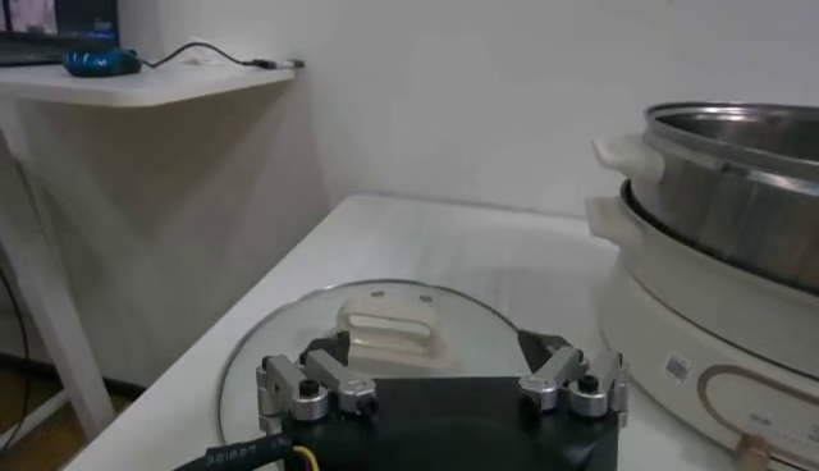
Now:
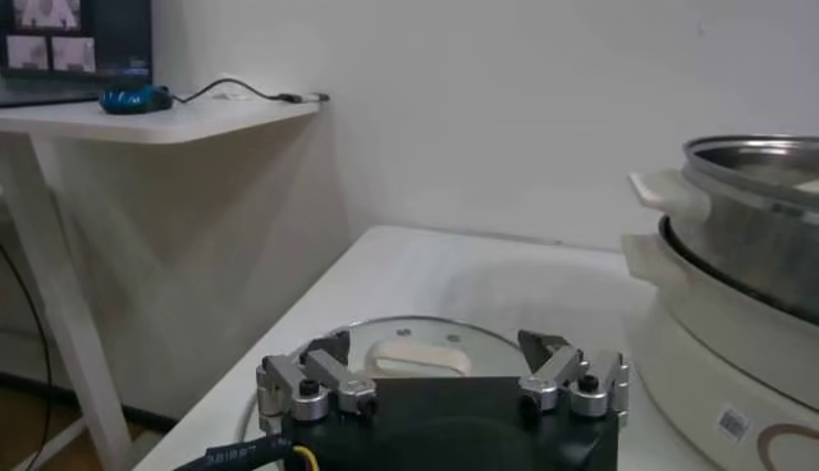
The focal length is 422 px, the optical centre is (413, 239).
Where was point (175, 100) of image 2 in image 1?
[144, 64]
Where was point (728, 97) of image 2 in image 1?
[696, 67]
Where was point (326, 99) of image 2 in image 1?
[302, 65]
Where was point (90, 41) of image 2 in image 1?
[50, 2]
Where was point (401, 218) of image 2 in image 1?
[378, 186]
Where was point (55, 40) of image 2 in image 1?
[12, 1]
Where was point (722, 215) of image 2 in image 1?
[675, 175]
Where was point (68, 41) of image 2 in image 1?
[27, 2]
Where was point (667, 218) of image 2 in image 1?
[628, 181]
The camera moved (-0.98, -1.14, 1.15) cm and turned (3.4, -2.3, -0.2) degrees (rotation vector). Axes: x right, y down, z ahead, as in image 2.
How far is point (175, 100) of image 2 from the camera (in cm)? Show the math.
In image 1: (144, 64)
Lens distortion: small
With the camera's turn undone = (144, 64) rotated by (-3.4, 2.3, 0.2) degrees = (173, 96)
Parallax in y = 96 - 100 = -4 px, too small to triangulate
Estimated depth ≈ 66.8 cm
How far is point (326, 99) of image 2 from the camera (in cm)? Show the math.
In image 1: (302, 65)
Lens distortion: small
With the camera's turn undone = (302, 65) rotated by (-3.4, 2.3, 0.2) degrees = (323, 95)
Parallax in y = 95 - 99 = -4 px, too small to triangulate
Estimated depth ≈ 73.0 cm
